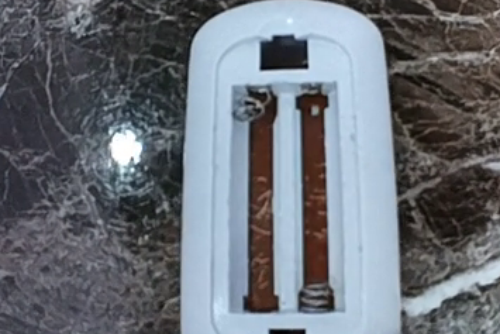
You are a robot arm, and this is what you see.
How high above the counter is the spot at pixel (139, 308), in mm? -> Its height is 0 millimeters.
